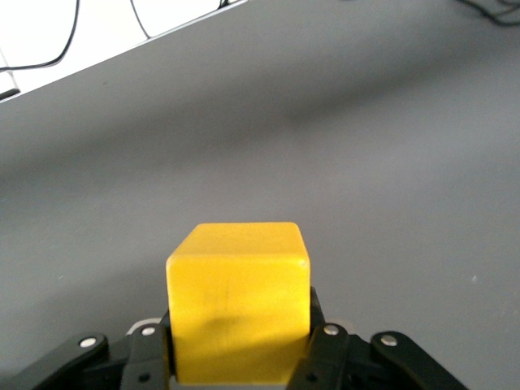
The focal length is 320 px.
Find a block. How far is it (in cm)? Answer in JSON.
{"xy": [239, 276], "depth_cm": 11.4}
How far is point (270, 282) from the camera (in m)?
0.113
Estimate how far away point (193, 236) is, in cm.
14.1
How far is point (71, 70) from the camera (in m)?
0.493
